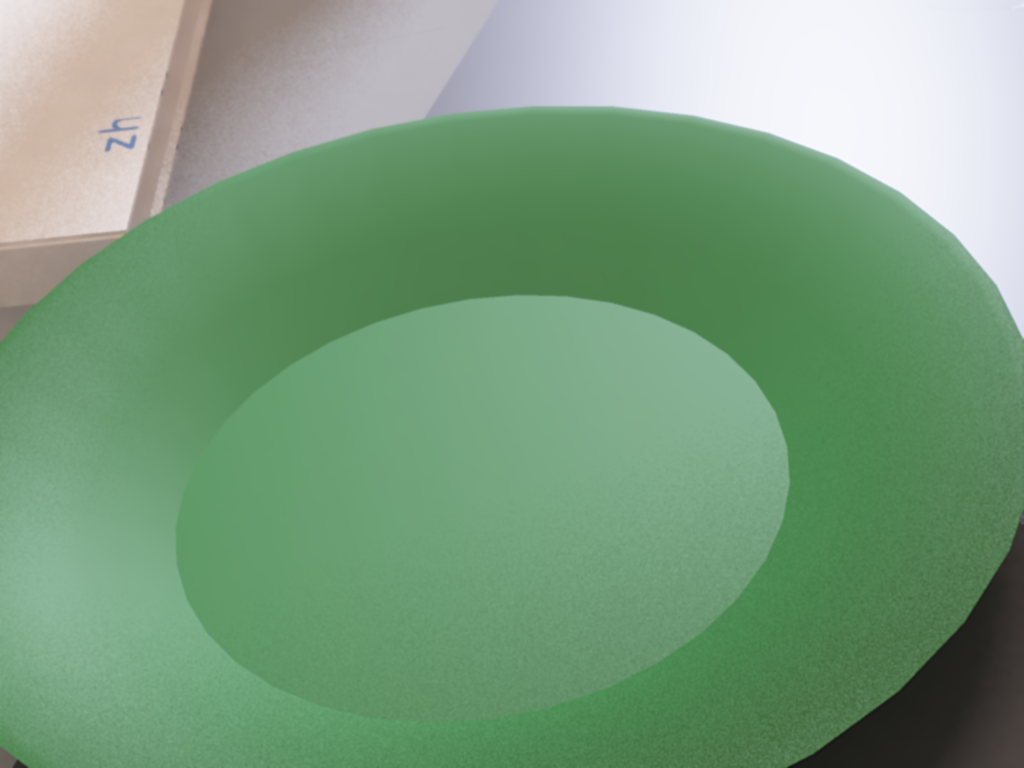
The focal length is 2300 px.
Ranking point (664, 178) and point (379, 605) by depth, the farther comes out as point (664, 178).
The distance from the camera to the plate at (502, 456) comes out to 383 mm.
The distance from the camera to point (870, 251) is 392 mm.
